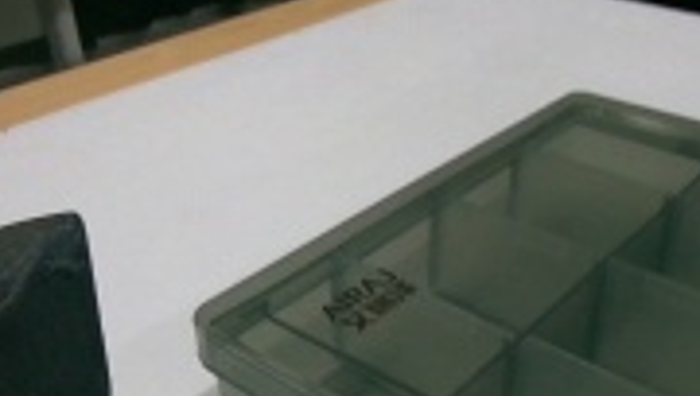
Q: Work out whether point (60, 366) or point (429, 33) is the more distant one.
[A] point (60, 366)
[B] point (429, 33)
A: B
Q: How far away from the viewer does point (515, 308) sit?
[A] 27.2 centimeters
[B] 39.7 centimeters
A: A
Q: how far away is point (515, 308) from point (60, 366)
[A] 39.3 centimeters
[B] 20.9 centimeters
A: B
Q: How much distance separates the camera from point (305, 289)?
[A] 13.5 centimeters
[B] 39.1 centimeters
[C] 23.0 centimeters
A: C
Q: What depth would a depth sensor at the camera report for point (71, 36)?
[A] 370.3 centimeters
[B] 195.9 centimeters
A: B
